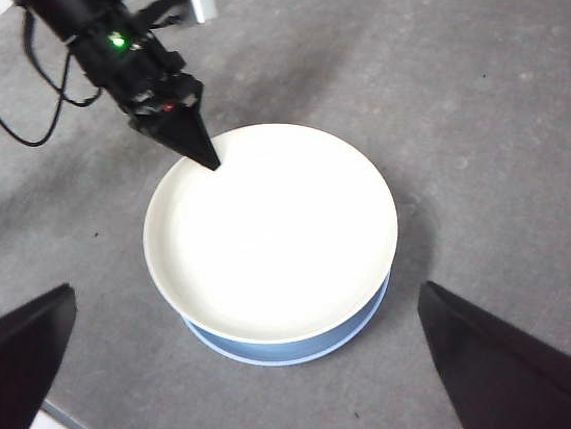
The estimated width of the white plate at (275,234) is 194 mm.
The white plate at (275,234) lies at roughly 393 mm from the camera.
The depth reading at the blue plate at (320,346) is 356 mm.
